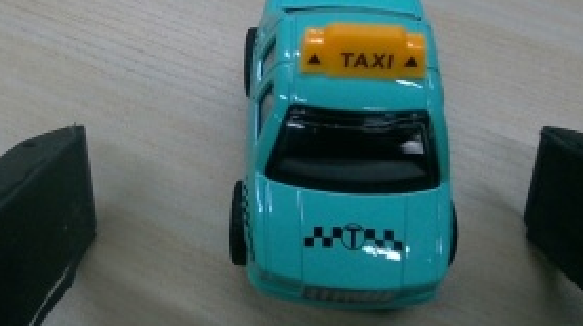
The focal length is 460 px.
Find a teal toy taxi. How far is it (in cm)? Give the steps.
Pixel: (344, 215)
Edges: (247, 146), (447, 146)
Apparent size = 447 - 247 = 200 px
Physical size: about 3.4 cm
Depth = focal length * physical size / apparent size = 460 * 3.4 / 200 = 7.8 cm
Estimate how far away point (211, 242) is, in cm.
9.6
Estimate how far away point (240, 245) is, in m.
0.081
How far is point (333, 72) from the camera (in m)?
0.074
